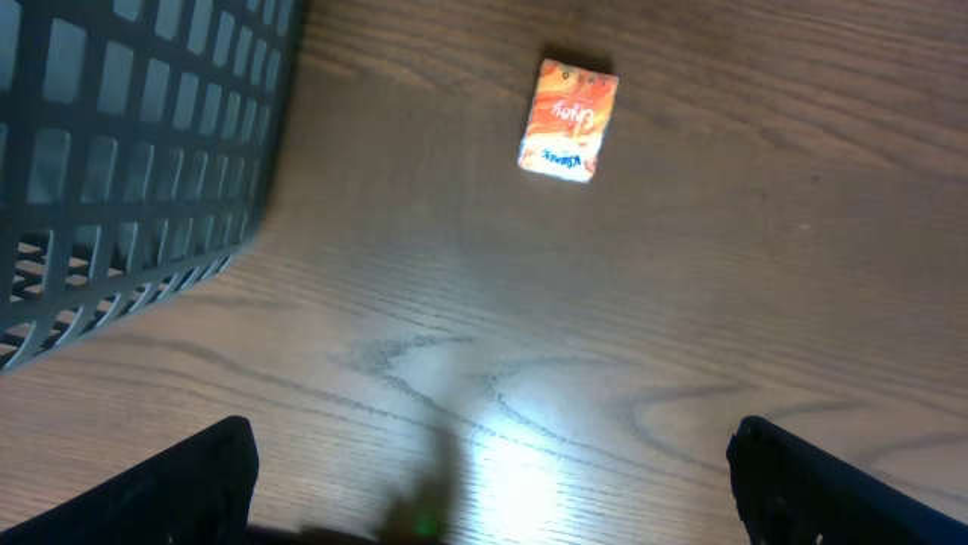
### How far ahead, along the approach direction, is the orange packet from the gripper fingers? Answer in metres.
0.280

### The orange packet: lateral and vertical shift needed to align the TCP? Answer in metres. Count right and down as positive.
(0.057, -0.029)

